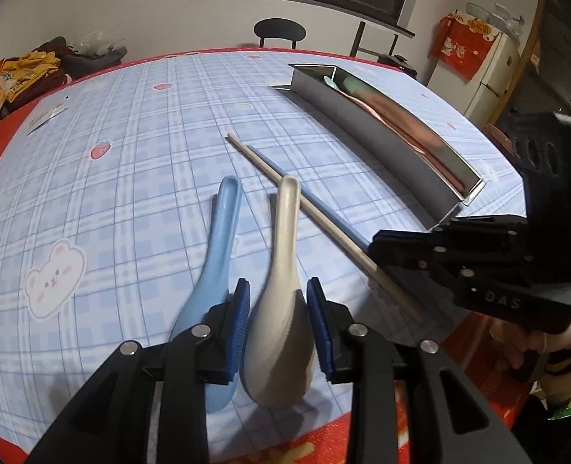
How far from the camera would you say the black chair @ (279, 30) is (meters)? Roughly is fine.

0.83m

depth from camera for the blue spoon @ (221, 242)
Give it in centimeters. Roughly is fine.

15cm

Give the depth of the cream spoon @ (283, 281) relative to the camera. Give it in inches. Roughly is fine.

5in

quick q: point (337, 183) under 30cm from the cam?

yep

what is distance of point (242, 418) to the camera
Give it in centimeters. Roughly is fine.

9cm

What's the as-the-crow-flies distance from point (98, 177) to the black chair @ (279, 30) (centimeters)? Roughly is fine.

112cm

